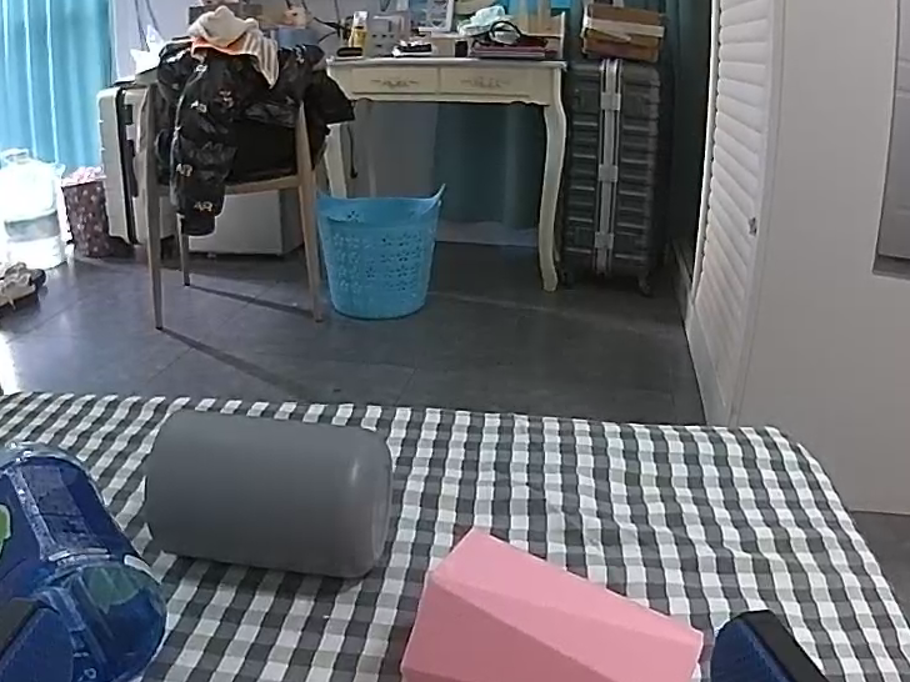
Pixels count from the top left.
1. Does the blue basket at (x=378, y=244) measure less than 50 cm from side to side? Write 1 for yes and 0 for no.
1
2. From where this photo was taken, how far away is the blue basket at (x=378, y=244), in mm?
2044 mm
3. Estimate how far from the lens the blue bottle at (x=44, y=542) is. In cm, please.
26.4 cm
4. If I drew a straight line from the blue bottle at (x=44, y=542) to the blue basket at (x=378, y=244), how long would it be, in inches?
72.3 in
